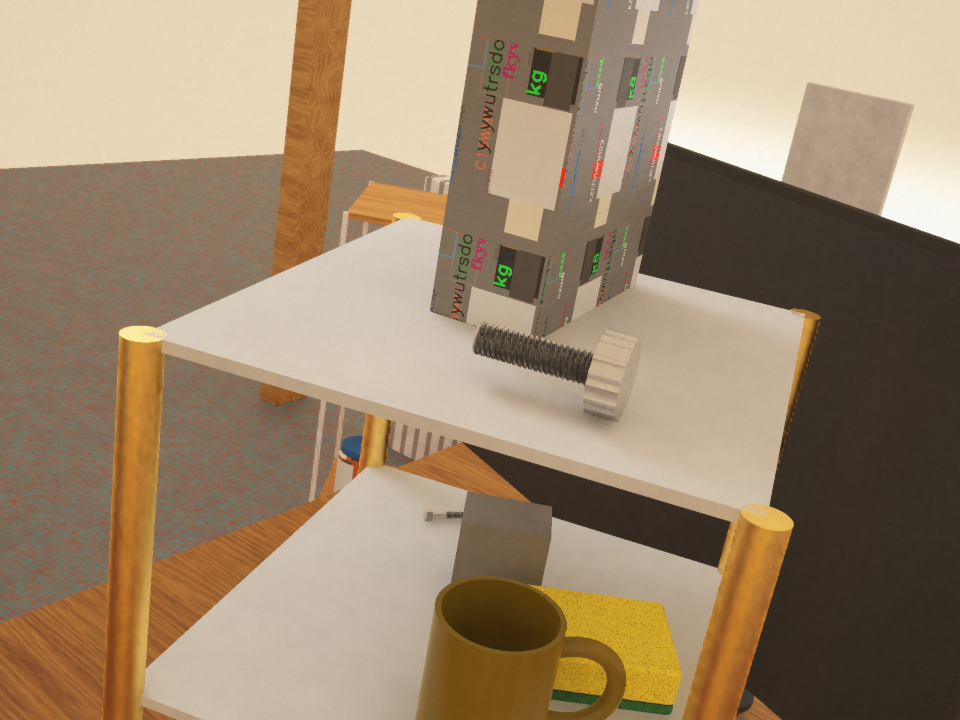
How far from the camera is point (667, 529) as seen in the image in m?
0.908

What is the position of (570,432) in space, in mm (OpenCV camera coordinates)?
(38, 31, 454)

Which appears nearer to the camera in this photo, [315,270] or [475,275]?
[475,275]

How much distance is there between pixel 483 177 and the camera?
0.538m

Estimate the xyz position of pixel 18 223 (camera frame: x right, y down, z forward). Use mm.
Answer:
(-1837, -543, 4286)

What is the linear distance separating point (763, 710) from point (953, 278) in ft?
1.482

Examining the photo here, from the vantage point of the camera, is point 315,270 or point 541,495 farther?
point 541,495

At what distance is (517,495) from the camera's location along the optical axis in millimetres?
1245

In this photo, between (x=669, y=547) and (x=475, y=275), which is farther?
(x=669, y=547)

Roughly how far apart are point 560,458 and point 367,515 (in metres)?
0.343

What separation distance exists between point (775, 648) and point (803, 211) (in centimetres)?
32.8

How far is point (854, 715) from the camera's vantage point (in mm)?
757

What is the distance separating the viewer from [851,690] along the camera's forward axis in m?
0.758

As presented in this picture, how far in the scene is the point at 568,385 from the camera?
0.505m

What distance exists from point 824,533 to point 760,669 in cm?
13.2

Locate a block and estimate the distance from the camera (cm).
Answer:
[503,539], 65.2 cm

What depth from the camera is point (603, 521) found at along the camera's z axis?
979mm

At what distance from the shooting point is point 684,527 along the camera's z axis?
89.0 cm
